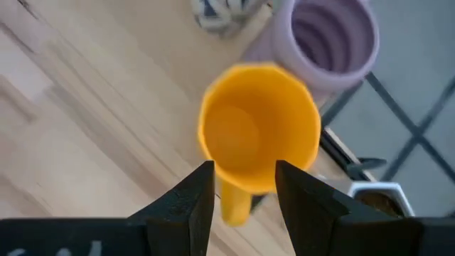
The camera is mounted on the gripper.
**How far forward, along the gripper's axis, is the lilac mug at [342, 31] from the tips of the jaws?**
12.3 centimeters

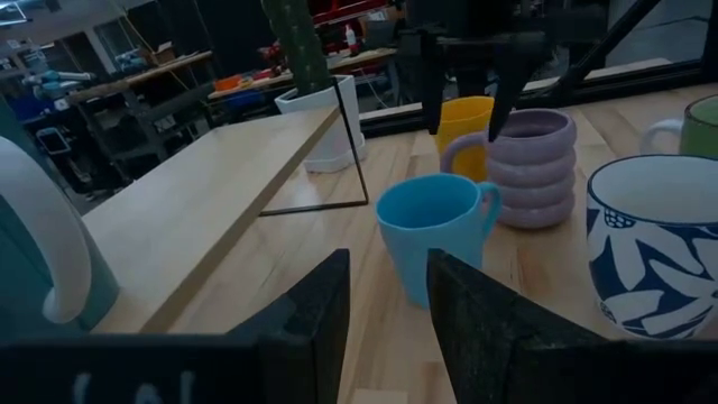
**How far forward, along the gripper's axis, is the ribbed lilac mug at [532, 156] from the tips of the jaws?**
23.5 centimeters

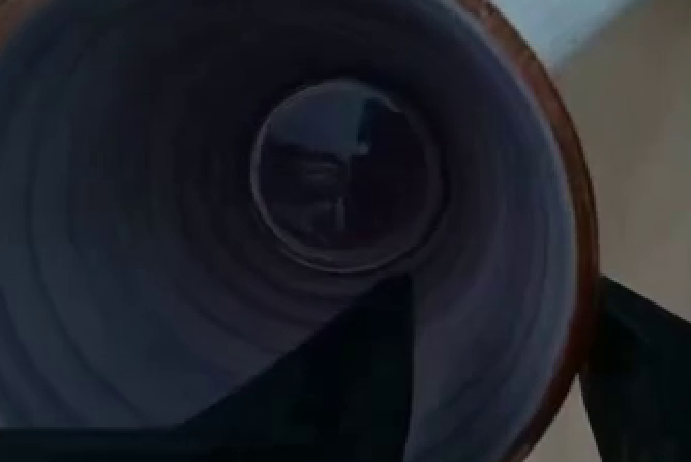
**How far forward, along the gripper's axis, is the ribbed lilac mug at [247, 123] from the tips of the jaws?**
6.0 centimeters

